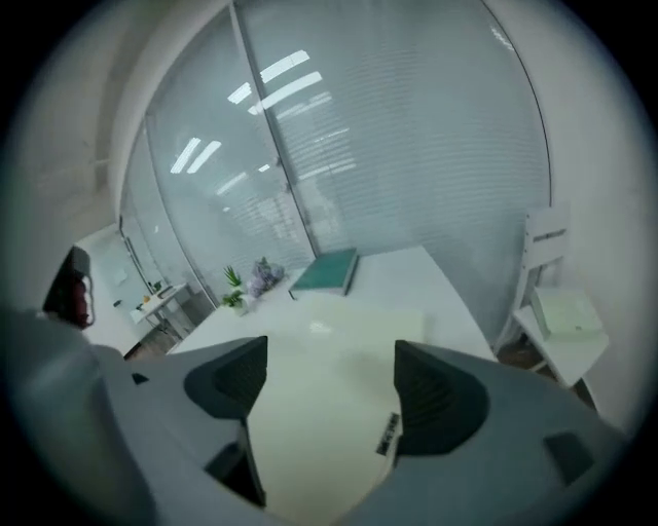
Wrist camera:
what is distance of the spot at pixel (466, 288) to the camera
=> Close to 21.5 in.
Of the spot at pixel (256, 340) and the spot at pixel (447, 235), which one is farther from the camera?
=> the spot at pixel (447, 235)
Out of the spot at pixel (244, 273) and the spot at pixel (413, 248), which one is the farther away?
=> the spot at pixel (244, 273)
